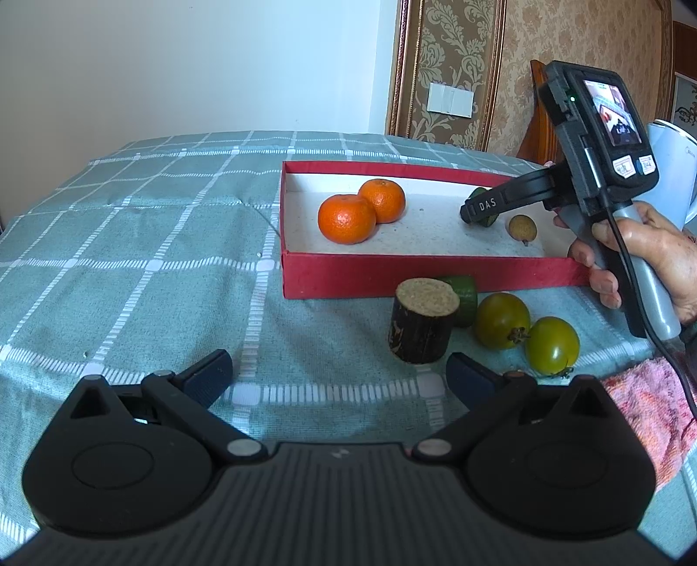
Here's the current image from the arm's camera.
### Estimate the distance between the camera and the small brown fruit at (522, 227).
About 28.7 cm.

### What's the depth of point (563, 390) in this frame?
Close to 8.0 cm.

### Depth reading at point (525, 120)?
Roughly 103.6 cm from the viewpoint.

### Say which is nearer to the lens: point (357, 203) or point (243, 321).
That would be point (243, 321).

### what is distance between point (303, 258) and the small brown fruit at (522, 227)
Estimated: 23.3 cm.

